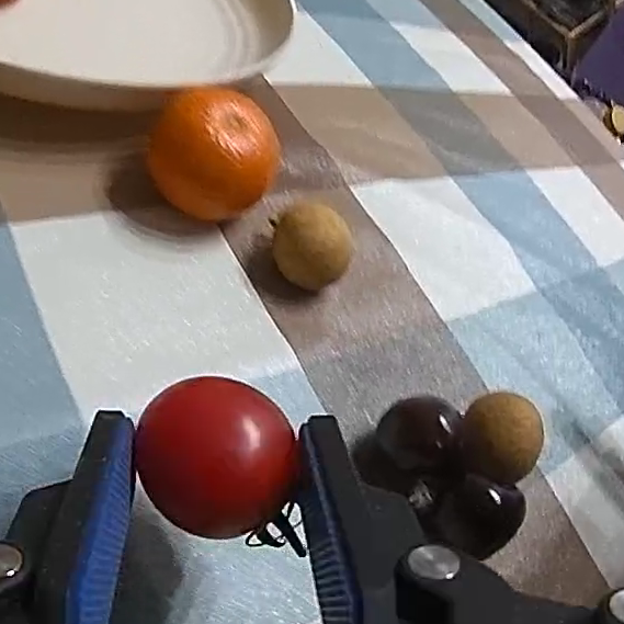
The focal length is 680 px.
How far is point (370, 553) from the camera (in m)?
0.086
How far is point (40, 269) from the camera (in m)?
0.179
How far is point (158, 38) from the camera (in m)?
0.270
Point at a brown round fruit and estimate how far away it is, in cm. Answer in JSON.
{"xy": [503, 429], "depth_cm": 16.5}
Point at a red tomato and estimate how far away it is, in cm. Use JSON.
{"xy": [217, 463], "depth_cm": 11.3}
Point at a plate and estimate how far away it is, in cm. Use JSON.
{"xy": [101, 33], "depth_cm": 25.9}
